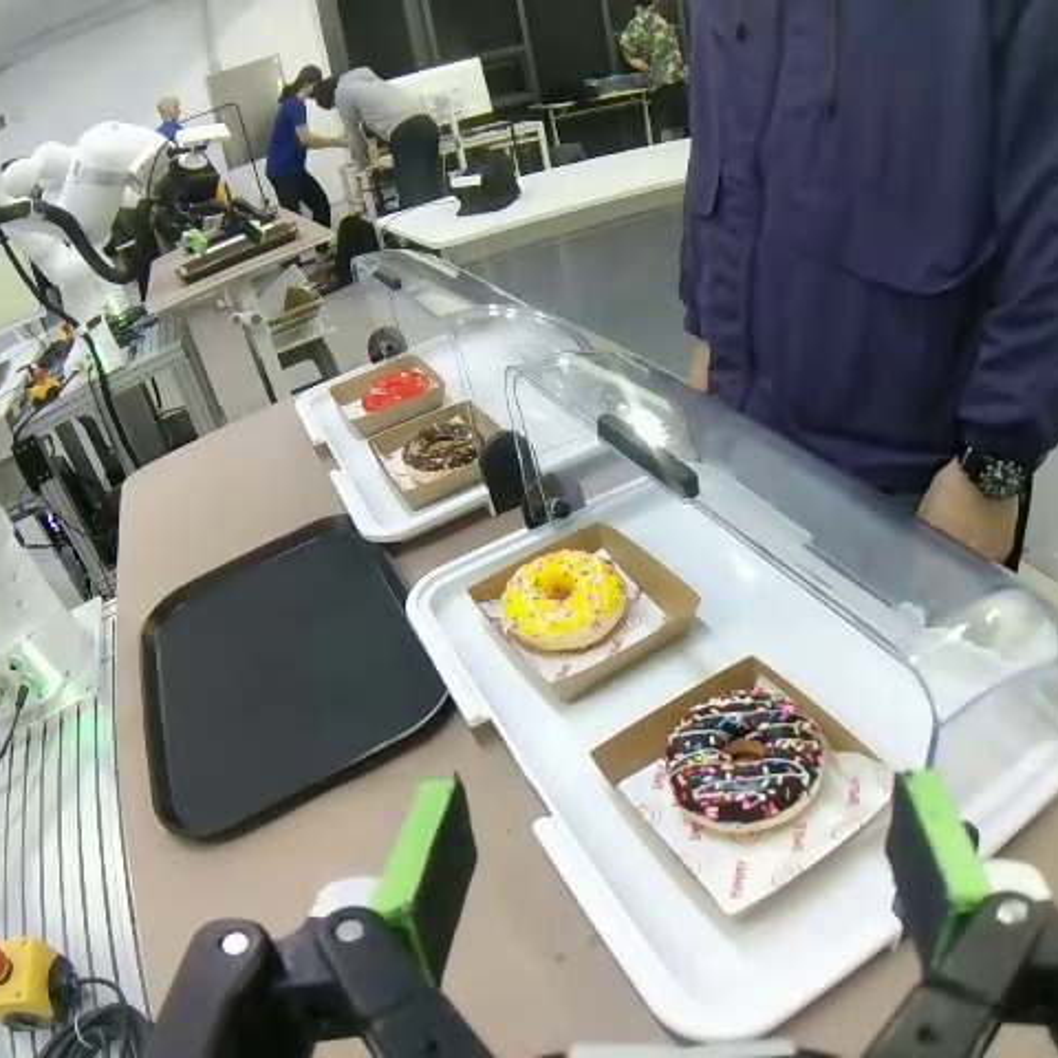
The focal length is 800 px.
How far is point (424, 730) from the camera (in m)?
0.546
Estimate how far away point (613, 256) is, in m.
3.776
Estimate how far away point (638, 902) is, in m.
0.416
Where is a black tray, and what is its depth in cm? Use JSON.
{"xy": [287, 671], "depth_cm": 61.7}
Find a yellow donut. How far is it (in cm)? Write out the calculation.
Location: (567, 596)
Opposite edges: (501, 601), (627, 601)
Size in the image = 627 − 501 = 126 px
Physical size ≈ 9.6 cm
Distance from the camera = focal length × physical size ÷ size in the image = 800 × 9.6 ÷ 126 = 61.0 cm
